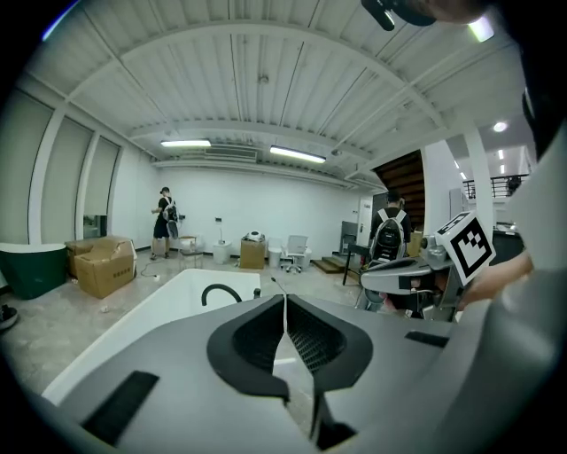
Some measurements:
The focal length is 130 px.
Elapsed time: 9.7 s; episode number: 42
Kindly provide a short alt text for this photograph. Fisheye view from a gripper in a large white room with people and boxes.
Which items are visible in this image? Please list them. Visible items include gripper jaws, cardboard boxes, a white office chair, a backpack, a black-and-white square marker, and ceiling lights.
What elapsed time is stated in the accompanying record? 9.7 s
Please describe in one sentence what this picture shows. A wide-angle view over a gripper with dark jaws shows a spacious white room with cardboard boxes, a white tub-like basin, and people standing in the background.
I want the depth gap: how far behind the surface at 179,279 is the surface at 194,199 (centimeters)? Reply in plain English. Looks like 241 centimetres.
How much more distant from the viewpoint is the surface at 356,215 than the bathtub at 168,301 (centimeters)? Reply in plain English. Depth difference is 356 centimetres.
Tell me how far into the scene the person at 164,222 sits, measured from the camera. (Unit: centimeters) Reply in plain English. Maybe 254 centimetres.
